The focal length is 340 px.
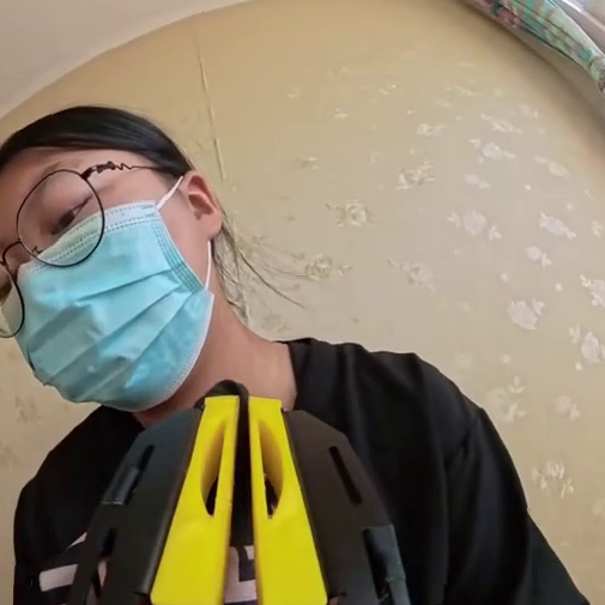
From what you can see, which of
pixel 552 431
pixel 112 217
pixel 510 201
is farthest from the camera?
pixel 510 201

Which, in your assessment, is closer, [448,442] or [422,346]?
[448,442]

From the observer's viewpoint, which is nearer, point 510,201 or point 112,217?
point 112,217

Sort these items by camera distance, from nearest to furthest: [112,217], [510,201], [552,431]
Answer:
[112,217] < [552,431] < [510,201]

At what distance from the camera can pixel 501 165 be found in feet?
2.660

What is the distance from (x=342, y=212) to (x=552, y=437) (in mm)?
628

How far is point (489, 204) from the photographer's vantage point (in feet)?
2.480

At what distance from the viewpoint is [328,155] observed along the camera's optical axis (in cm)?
82.2

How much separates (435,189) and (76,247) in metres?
0.774

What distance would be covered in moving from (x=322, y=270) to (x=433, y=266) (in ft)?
0.743

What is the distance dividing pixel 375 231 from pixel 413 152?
284 millimetres

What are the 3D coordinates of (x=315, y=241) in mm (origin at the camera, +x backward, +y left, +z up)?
(-715, -28, 127)

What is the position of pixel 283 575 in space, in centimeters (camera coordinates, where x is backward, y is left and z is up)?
(-5.3, 0.2, -5.5)

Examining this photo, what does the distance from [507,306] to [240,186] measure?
63.4cm

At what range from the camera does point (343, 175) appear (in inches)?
31.13

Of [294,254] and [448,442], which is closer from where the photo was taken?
[448,442]

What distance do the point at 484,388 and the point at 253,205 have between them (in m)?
0.607

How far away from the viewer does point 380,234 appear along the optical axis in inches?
28.32

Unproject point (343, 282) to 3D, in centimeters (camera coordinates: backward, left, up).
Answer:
(-67.4, -7.9, 4.1)

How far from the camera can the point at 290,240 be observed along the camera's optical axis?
718mm

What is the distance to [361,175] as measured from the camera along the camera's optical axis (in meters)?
0.790

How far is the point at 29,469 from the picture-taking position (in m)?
0.533

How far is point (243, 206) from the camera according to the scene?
2.499 ft
